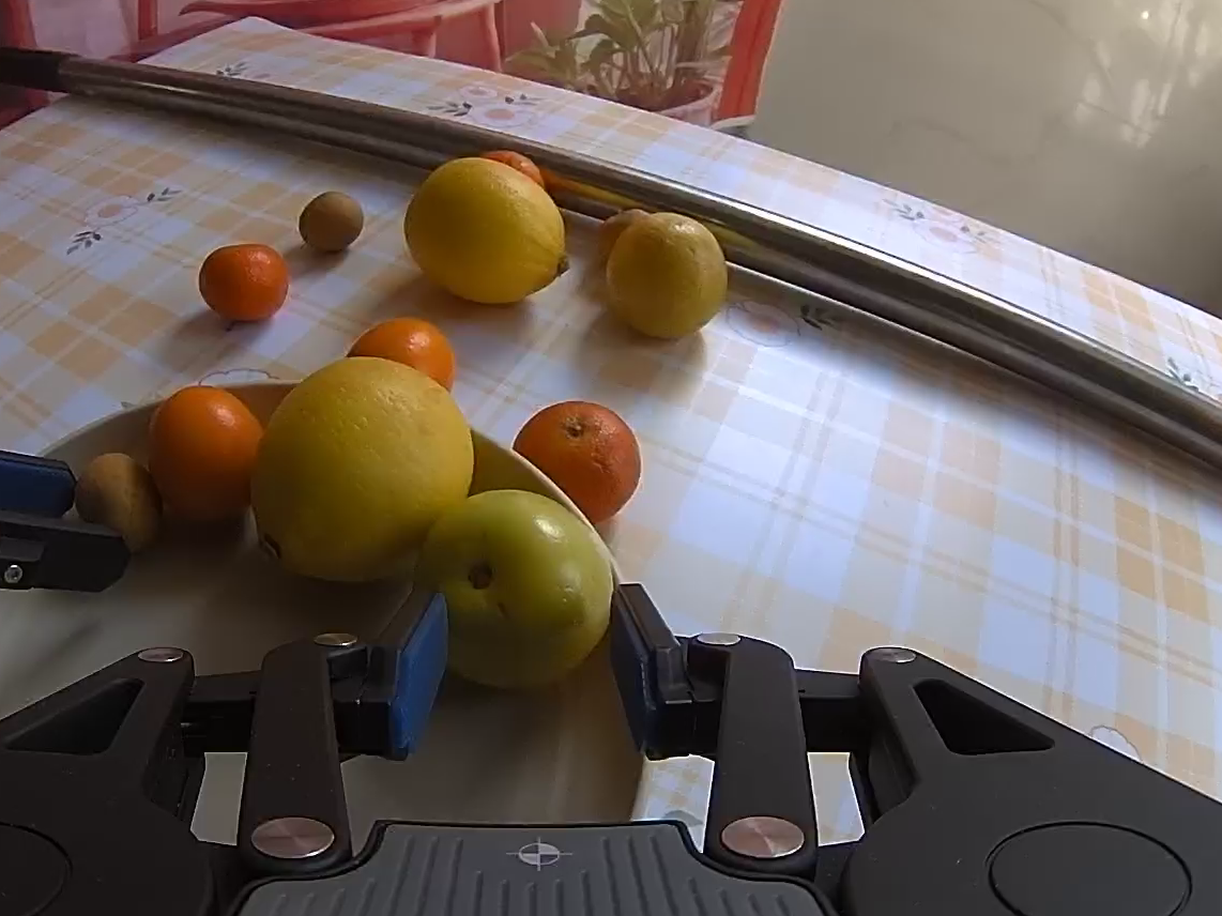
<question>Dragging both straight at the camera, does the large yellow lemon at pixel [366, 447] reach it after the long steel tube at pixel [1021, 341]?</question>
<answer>no</answer>
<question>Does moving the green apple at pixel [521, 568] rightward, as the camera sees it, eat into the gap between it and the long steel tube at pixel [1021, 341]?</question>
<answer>yes</answer>
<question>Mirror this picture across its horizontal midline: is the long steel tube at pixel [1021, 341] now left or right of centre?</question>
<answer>right</answer>
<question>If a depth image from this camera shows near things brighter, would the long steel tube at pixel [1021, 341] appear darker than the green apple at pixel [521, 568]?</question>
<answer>yes</answer>
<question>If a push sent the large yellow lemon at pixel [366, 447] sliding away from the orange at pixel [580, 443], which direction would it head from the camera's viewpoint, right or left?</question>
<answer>left</answer>
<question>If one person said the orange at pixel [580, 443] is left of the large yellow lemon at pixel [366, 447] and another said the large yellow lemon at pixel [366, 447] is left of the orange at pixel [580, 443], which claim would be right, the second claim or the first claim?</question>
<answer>the second claim</answer>
